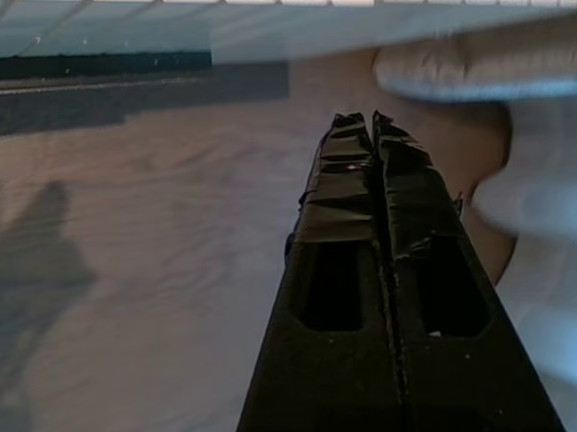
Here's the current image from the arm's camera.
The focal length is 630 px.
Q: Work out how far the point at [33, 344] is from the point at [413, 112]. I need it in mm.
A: 514
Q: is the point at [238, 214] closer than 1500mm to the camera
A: Yes.
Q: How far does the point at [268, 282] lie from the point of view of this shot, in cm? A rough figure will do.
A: 71
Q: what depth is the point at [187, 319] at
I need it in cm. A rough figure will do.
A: 67
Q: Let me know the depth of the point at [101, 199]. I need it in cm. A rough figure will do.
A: 61
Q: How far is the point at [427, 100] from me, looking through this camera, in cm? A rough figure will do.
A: 81
